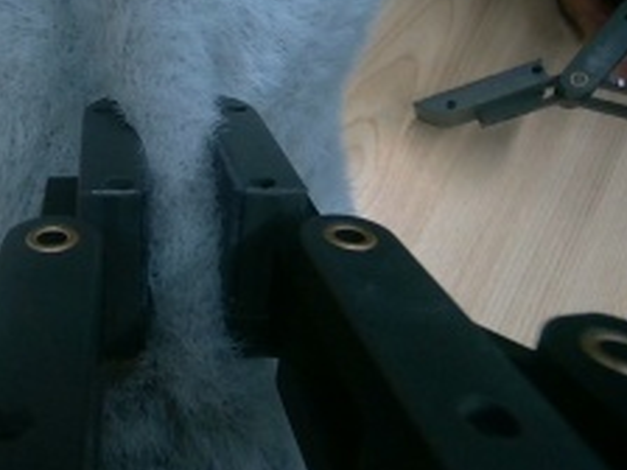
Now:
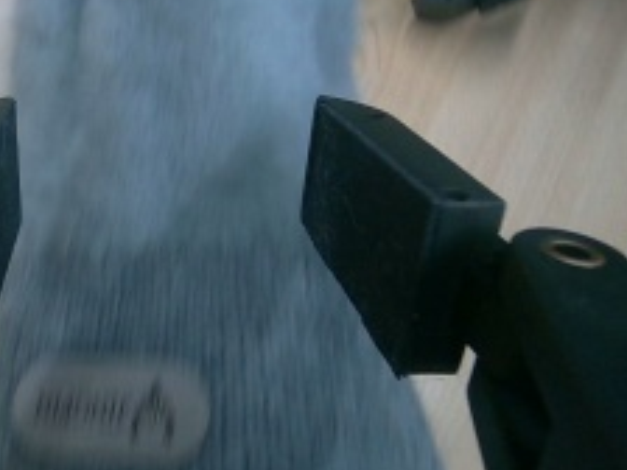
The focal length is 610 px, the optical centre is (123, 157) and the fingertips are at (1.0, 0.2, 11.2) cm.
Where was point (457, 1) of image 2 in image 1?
[458, 111]
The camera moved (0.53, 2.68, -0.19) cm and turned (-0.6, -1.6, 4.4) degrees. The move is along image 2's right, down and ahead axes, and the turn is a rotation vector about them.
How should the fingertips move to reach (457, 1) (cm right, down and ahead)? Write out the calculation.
In image 1: (458, 111)
Lens distortion: small
With the camera's turn undone = (458, 111) rotated by (0.6, 1.6, -4.4) degrees = (476, 77)
Parallax in y = 77 - 1 = 76 px
Pixels from centre = 77 - 157 = -80 px
Depth = (focal length * move down - pixels from centre * move ahead) / parallax = (610 * 2.68 - (-80) * (-0.19)) / 76 = (1634.8 - 15.2) / 76 = 1619.6 / 76 = 21.3 cm
Right of the camera = (x - centre x) * depth / focal length = (457 - 123) * 21.3 / 610 = 11.7 cm
Down from the camera = (y - centre y) * depth / focal length = (1 - 157) * 21.3 / 610 = -5.4 cm
Offset = (right, down, depth) - fingertips = (11.7, -5.4, 21.3) - (1.0, 0.2, 11.2) = (10.7, -5.6, 10.1) cm
Is that point where the fingertips would close? no
